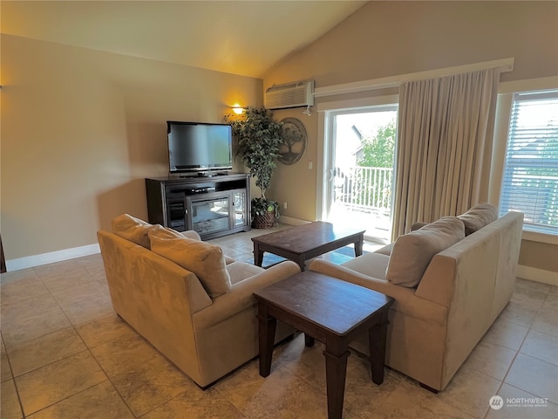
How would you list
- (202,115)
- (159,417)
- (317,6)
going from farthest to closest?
(202,115) > (317,6) > (159,417)

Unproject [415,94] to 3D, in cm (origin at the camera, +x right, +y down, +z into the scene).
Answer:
(164, -138, 381)

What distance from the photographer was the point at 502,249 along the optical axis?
2.26m

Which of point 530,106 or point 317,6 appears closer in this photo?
point 530,106

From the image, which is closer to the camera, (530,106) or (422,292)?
(422,292)

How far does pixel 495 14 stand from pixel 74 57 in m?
4.62

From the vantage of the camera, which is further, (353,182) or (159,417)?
(353,182)

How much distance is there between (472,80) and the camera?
337 centimetres

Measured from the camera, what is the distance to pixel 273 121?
5.58 metres

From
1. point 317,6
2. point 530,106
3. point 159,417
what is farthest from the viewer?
point 317,6

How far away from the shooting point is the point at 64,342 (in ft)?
7.43

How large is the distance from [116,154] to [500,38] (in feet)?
15.1

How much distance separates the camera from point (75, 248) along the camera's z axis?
398 cm

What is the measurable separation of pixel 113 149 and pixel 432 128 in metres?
4.00

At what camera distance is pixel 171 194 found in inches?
169

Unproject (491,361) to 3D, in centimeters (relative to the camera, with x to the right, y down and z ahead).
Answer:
(137, 98, 203)

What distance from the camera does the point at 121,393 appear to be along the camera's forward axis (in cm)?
178

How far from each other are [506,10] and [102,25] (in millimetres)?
4212

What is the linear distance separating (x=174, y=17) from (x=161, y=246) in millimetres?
3013

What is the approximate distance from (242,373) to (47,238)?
10.5 ft

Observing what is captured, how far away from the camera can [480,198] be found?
3.49 metres

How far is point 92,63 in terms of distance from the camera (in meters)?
3.83

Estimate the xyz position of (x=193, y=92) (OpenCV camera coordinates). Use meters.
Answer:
(-1.30, -1.78, 4.83)
